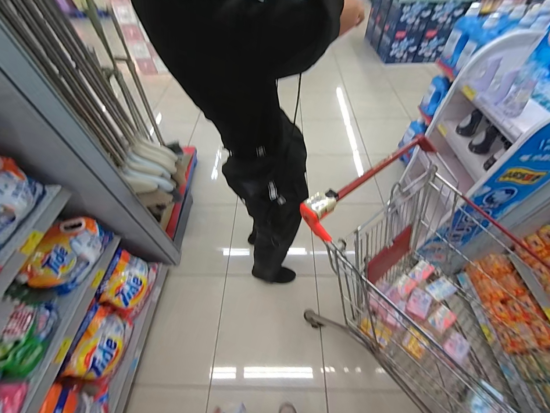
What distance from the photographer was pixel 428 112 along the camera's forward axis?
1.662 m

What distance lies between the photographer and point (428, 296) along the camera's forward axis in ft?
3.076

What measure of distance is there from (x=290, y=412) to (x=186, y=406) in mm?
585

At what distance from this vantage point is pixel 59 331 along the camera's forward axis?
3.122 ft

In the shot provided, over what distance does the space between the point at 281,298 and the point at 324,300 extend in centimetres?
26.9

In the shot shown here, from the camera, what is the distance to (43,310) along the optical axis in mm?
935

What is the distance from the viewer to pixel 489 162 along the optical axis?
921 millimetres

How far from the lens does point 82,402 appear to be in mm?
962

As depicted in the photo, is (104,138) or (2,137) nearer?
(2,137)

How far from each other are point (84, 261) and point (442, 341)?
60.12 inches

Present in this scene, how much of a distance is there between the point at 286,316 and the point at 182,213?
1053 millimetres

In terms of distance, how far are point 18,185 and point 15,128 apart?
0.193 metres

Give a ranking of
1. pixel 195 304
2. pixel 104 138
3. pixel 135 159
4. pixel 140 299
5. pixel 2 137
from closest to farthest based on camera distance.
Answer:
pixel 2 137, pixel 104 138, pixel 135 159, pixel 140 299, pixel 195 304

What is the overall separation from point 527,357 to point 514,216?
618 mm

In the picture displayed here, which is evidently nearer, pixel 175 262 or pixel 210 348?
pixel 210 348

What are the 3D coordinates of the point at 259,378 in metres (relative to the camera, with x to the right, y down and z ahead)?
(-0.082, 0.921, 1.259)

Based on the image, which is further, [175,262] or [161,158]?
[175,262]

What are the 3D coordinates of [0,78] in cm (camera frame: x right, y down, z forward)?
(-69.9, -32.4, 59.6)

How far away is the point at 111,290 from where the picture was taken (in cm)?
120.5

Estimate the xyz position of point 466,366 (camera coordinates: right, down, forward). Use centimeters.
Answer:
(67.9, 56.8, 83.1)

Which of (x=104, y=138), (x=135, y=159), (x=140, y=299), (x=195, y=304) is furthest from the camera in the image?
(x=195, y=304)

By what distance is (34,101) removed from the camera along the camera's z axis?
683mm

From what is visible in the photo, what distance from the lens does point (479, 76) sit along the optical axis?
36.41 inches
